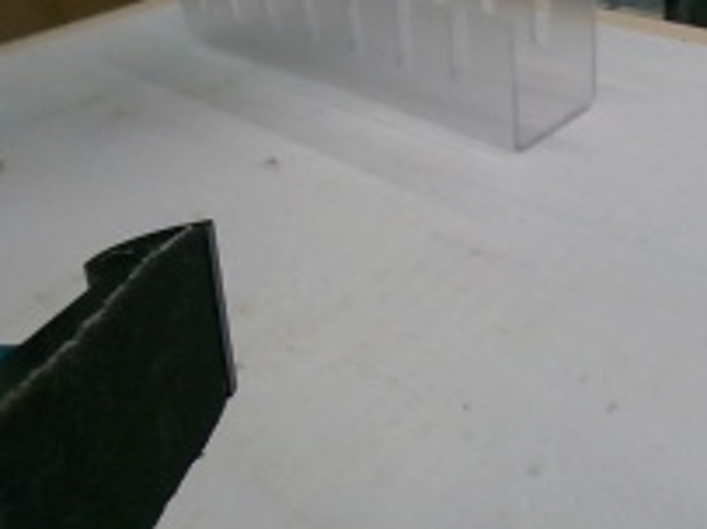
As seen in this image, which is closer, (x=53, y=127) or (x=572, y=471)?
(x=572, y=471)

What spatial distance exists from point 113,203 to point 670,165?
0.258 meters

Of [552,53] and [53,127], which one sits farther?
[53,127]

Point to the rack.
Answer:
(388, 40)

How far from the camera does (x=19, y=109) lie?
1.619ft

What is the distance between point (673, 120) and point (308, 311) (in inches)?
8.13

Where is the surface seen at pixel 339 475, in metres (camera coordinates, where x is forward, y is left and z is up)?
(0.225, 0.003, -0.060)

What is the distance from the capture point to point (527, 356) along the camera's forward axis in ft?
0.807

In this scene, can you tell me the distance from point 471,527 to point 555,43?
267mm

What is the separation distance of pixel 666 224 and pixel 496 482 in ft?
0.453

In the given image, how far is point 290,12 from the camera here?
0.442m

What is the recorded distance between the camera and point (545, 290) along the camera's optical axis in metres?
0.270

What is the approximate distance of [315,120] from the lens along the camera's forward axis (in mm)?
416

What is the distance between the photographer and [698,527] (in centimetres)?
18.6

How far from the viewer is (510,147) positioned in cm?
35.3

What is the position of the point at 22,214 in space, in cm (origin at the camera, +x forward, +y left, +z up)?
(38.4, 14.9, 2.4)

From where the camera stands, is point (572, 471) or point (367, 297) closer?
point (572, 471)

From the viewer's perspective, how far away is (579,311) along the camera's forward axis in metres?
0.258
